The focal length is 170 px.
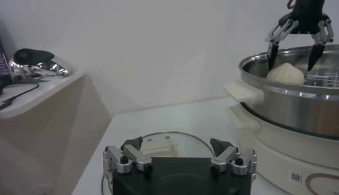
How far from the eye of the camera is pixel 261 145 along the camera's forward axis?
0.336 m

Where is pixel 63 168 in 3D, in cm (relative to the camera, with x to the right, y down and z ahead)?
(-54.0, 35.5, 87.5)

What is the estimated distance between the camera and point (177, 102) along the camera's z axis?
2.421 ft

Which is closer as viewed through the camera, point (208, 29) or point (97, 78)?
point (208, 29)

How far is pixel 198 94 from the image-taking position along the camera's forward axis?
2.384 feet

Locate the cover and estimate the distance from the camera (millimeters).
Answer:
[169,146], 416 millimeters

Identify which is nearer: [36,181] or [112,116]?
[112,116]

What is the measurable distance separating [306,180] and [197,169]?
9.97 inches

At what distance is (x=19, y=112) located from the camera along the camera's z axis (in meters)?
0.386

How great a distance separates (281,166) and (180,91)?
0.466 metres

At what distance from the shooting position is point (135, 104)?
2.429ft

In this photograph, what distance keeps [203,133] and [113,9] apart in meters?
0.509

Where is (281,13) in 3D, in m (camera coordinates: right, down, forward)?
(0.393, -0.296, 0.606)

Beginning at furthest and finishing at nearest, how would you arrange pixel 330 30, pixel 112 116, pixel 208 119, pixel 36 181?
pixel 36 181, pixel 112 116, pixel 208 119, pixel 330 30

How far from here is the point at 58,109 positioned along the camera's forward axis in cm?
74.3

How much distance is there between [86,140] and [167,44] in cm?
57.5

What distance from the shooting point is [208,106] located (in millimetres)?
679

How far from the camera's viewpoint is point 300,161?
280 millimetres
